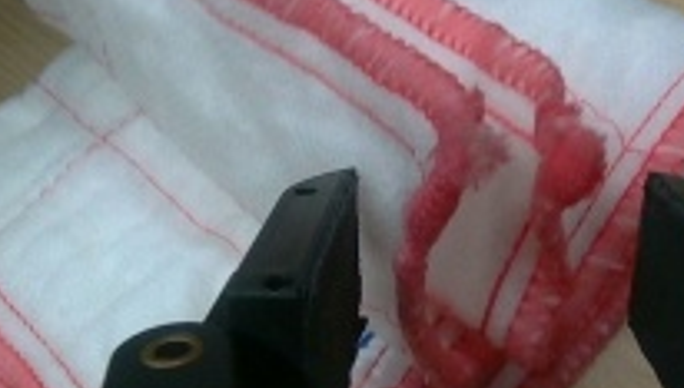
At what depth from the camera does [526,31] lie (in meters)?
0.136

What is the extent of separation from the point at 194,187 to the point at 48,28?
0.082 m

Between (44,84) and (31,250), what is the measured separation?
0.049 meters

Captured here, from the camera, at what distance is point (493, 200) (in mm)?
103

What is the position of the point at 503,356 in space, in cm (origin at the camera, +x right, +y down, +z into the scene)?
(2.8, 2.8, 12.3)

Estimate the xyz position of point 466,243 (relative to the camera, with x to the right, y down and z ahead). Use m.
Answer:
(0.017, 0.007, 0.098)

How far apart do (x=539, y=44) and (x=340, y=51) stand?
48mm

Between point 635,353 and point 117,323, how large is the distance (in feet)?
0.321

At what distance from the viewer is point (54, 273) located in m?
0.159

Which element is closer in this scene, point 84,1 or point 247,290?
point 247,290

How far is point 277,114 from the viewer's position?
111 mm

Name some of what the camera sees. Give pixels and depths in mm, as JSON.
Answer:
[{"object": "cloth", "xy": [227, 71], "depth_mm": 127}]

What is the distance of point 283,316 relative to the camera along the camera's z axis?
70mm

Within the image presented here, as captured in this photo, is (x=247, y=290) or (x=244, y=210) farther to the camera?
(x=244, y=210)

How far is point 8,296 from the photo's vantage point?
0.509 feet

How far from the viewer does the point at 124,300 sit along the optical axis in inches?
5.88

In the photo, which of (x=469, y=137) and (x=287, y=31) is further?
(x=287, y=31)

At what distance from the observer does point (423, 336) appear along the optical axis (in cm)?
10.3
